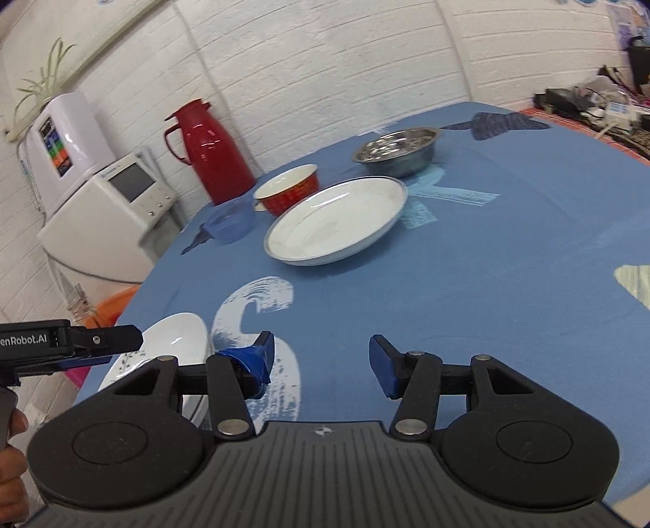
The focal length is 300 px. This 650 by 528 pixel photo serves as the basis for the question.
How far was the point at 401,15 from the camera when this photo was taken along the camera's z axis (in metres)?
0.605

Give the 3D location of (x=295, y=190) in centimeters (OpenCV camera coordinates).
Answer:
(-4.5, -10.9, 43.1)

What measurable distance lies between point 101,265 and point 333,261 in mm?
814

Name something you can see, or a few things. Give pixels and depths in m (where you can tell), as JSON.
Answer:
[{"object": "steel bowl", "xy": [396, 150]}, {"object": "blue bowl", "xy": [229, 220]}, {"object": "red bowl", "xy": [288, 190], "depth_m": 0.428}]

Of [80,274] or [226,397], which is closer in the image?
[226,397]

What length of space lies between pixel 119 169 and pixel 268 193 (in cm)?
54.7

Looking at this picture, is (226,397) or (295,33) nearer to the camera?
(226,397)

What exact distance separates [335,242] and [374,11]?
2.360 feet

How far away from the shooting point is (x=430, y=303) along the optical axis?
227 mm

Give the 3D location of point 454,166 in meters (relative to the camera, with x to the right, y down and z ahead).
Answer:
(0.188, -0.145, 0.401)

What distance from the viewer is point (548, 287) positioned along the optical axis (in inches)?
7.21

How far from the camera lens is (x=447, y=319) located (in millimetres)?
208

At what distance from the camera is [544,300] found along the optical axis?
0.177 meters

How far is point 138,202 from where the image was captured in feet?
2.283

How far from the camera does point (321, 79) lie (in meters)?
0.719

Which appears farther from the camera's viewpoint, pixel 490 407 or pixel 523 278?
pixel 523 278

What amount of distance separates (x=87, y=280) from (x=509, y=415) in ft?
3.547

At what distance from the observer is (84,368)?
1.739 feet
